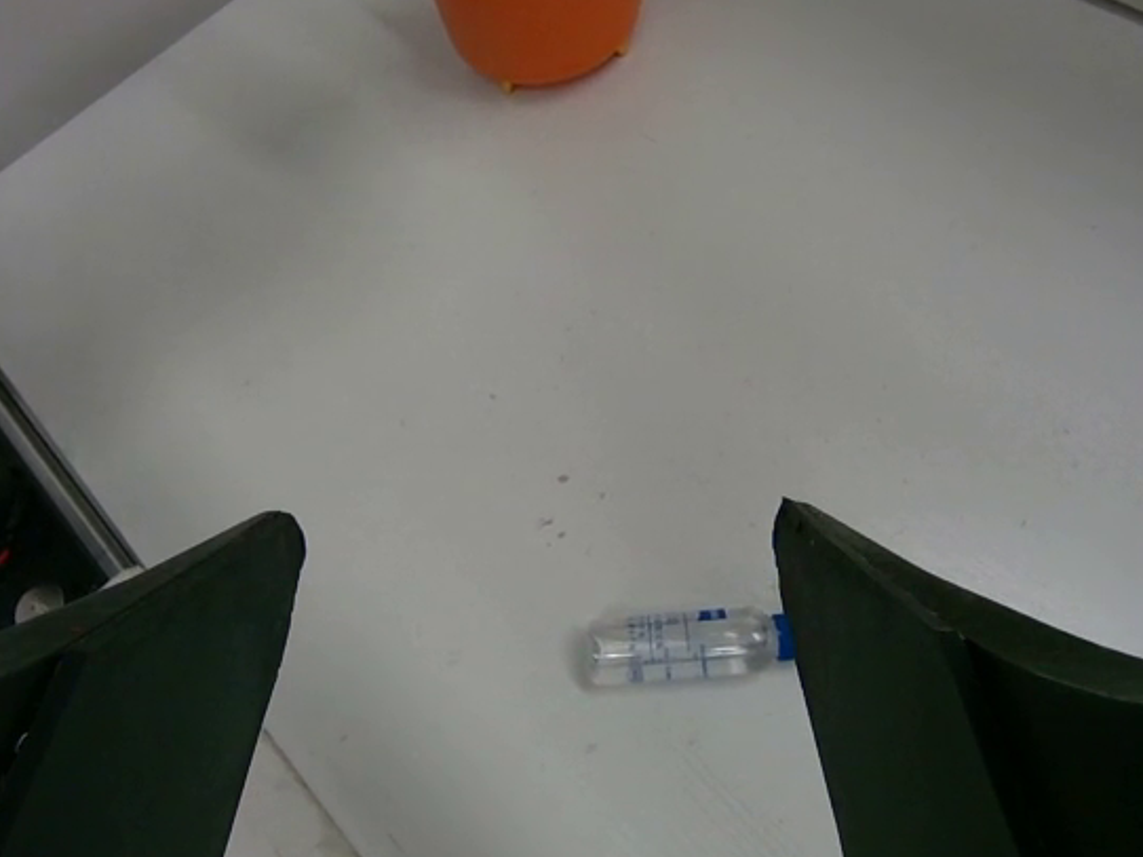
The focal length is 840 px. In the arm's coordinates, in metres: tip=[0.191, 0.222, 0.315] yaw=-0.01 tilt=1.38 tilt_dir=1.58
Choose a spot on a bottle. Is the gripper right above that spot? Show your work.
Bottle: at (713, 642)
Spot straight below the gripper: (648, 747)
Error right in the picture ≈ 0.036 m
Error up in the picture ≈ 0.042 m
Picture right, in the arm's axes = (cos(yaw), sin(yaw)) = (cos(-0.01), sin(-0.01)) = (1.000, -0.010)
Picture up, in the arm's axes = (-sin(yaw), cos(yaw)) = (0.010, 1.000)
Move = error right * picture right + error up * picture up = 0.036 * (1.000, -0.010) + 0.042 * (0.010, 1.000) = (0.036, 0.042) m
Target = tip + move = (0.191, 0.222) + (0.036, 0.042) = (0.227, 0.264) m
Length of the move = sqrt(0.036^2 + 0.042^2) = 0.055 m
Lined up (within 0.02 m)? 0.055 >= 0.02, so no
